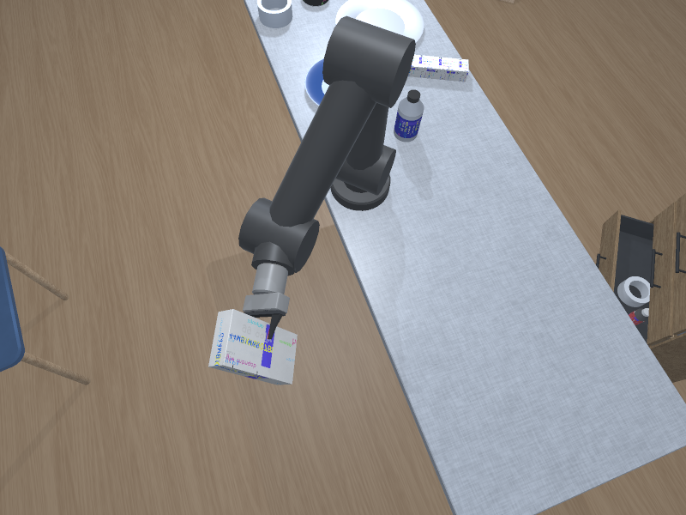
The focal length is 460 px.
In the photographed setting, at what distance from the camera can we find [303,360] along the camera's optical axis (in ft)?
6.048

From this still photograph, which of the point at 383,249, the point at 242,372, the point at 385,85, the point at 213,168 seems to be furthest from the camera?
the point at 213,168

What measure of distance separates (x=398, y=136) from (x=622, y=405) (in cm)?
78.1

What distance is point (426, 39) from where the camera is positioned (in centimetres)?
135.4

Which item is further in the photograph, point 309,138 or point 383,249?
point 383,249

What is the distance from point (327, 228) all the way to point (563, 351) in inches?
50.85

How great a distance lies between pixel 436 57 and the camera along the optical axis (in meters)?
1.272

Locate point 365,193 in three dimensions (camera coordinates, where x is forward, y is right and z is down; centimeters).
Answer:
(108.0, 5.3, -14.9)

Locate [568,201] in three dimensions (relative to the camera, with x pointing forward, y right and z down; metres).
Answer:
(2.202, 1.077, -0.268)

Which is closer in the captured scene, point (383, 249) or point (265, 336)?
point (265, 336)

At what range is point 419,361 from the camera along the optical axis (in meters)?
0.951

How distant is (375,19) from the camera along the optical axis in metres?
1.379

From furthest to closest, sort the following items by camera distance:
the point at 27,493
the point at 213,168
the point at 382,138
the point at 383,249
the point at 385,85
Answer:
the point at 213,168 → the point at 27,493 → the point at 383,249 → the point at 382,138 → the point at 385,85

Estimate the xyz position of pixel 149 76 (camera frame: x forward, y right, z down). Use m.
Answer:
(2.459, -1.029, -0.961)

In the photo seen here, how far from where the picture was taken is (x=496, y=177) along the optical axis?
1.153 m

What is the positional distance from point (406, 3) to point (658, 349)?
1432 mm

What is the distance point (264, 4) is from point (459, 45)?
1.614 metres

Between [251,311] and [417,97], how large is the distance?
2.056 feet

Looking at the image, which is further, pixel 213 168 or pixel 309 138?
pixel 213 168

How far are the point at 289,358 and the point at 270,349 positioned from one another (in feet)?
0.173

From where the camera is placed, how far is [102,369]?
1804 mm

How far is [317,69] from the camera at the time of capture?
1273 millimetres

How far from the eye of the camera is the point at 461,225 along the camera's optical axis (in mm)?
1092
